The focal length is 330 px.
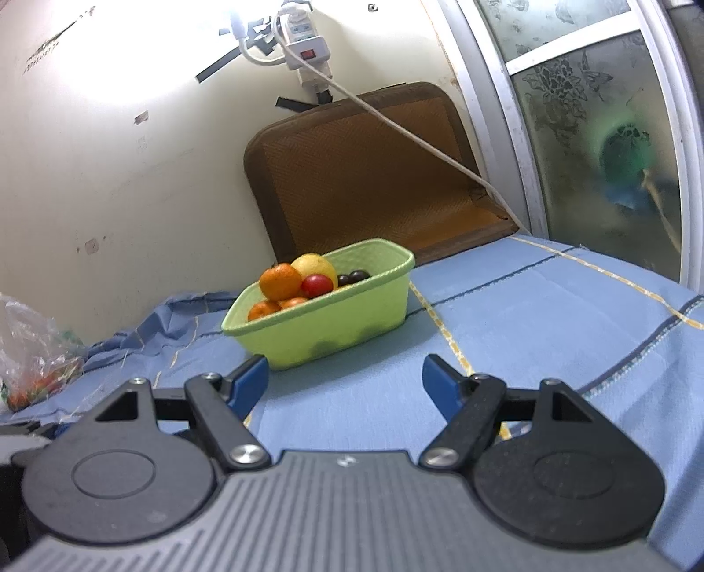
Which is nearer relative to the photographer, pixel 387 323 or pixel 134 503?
pixel 134 503

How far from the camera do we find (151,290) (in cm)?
54.0

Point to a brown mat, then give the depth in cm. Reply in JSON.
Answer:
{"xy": [374, 176], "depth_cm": 51.0}

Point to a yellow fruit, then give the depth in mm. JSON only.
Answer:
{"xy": [315, 266], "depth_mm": 338}

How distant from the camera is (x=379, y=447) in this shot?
0.524ft

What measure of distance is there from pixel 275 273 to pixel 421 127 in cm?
37.2

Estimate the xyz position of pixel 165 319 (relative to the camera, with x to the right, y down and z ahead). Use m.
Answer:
(-0.318, 0.062, 0.514)

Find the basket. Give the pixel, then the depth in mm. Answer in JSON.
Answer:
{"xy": [352, 321], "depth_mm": 260}

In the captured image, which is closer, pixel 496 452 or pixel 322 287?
pixel 496 452

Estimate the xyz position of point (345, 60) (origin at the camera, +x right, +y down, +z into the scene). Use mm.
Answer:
(0, -388, 472)

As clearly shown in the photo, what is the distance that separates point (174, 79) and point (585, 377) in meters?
0.68

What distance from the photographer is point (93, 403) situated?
1.051ft

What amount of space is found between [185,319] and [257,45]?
1.654 feet

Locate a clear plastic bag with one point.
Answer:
[35,352]

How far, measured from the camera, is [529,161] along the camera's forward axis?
1.536 ft

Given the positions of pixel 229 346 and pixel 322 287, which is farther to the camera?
pixel 229 346

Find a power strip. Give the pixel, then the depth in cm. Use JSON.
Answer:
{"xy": [308, 49], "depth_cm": 40.5}

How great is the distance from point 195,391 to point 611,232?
0.53 metres

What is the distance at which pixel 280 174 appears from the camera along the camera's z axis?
49.0cm

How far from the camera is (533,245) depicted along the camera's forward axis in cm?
33.4

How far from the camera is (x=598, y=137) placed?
12.18 inches

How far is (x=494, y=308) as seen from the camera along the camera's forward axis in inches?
9.70
